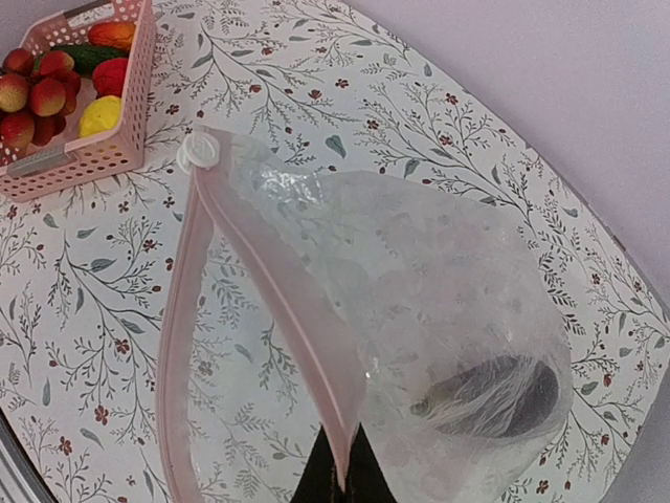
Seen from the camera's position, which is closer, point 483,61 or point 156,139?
point 156,139

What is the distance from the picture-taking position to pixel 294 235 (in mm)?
346

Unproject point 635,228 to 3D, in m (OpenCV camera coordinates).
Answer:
(0.411, -0.028, 0.370)

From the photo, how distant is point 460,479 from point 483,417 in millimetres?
67

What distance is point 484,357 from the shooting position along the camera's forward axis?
1.038 ft

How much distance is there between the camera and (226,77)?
1.327ft

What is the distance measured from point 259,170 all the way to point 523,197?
31.0 centimetres

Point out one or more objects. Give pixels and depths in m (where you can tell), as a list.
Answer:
- dark purple eggplant (492, 396): 0.302 m
- clear zip-top bag (419, 304)

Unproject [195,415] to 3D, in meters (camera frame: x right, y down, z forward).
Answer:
(-0.129, 0.151, 0.284)

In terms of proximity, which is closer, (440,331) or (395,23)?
(440,331)

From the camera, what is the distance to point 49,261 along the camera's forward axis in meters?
0.306

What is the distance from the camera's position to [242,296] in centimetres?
32.5

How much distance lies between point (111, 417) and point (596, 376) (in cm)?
52.4

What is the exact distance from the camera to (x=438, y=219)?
1.196 ft

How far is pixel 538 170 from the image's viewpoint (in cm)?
40.7

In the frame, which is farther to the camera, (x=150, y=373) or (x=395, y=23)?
(x=395, y=23)

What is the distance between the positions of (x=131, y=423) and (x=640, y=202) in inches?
24.83

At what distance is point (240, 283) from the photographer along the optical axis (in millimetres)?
328
